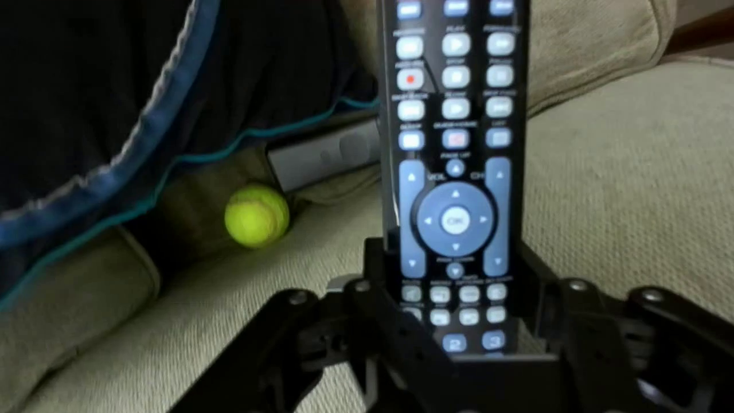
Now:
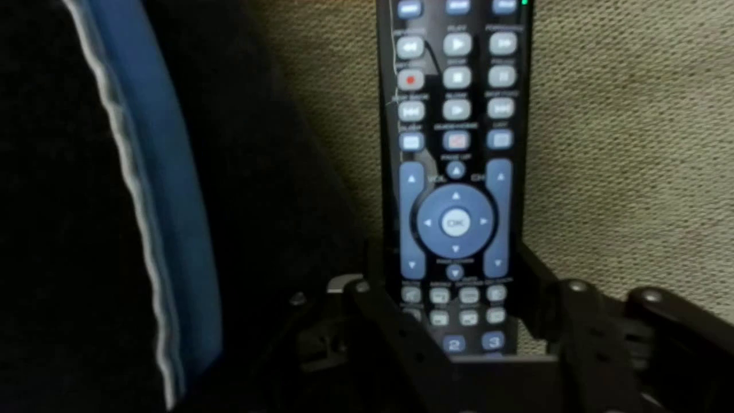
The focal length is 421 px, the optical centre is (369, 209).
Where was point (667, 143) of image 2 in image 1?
out of view
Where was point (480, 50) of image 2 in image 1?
moved
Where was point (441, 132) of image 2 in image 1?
moved
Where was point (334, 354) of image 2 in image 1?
on the gripper
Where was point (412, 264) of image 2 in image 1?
moved
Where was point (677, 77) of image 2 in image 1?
out of view
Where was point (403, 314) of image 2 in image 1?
on the gripper
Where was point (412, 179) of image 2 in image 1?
moved
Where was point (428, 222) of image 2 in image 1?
moved
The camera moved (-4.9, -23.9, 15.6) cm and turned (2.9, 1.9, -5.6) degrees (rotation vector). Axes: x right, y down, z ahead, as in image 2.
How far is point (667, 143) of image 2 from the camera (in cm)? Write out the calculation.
Match in image 1: out of view, so can't triangulate
Depth ≈ 20.2 cm
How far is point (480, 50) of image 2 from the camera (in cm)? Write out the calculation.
Match in image 1: it moved, so can't triangulate
Depth ≈ 12.8 cm
